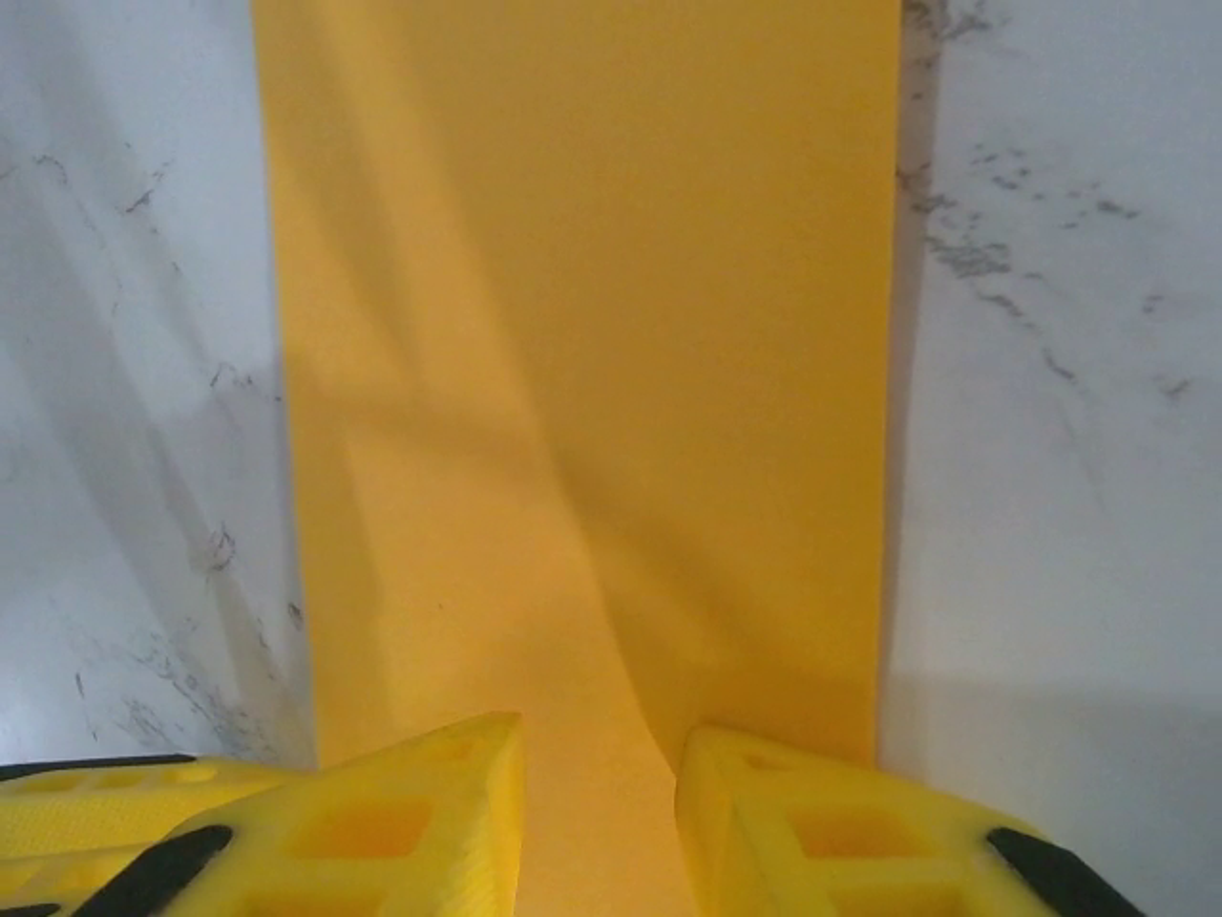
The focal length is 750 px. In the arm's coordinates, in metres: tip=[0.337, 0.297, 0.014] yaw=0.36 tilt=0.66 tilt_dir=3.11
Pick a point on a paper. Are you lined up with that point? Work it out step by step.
Paper: pixel (571, 285)
Going straight down, the gripper lands at: (631, 742)
Error right in the image ≈ -0.008 m
Error up in the image ≈ 0.056 m
Image right, in the arm's axes = (cos(yaw), sin(yaw)) = (cos(0.36), sin(0.36)) = (0.936, 0.352)
Image up, in the arm's axes = (-sin(yaw), cos(yaw)) = (-0.352, 0.936)
Move = error right · image right + error up · image up = -0.008 · (0.936, 0.352) + 0.056 · (-0.352, 0.936) = (-0.027, 0.050) m
Target = tip + move = (0.337, 0.297) + (-0.027, 0.050) = (0.310, 0.347) m
Length of the move = √((-0.027)² + 0.050²) = 0.057 m
Lined up (within 0.02 m)? 0.057 ≥ 0.02, so no
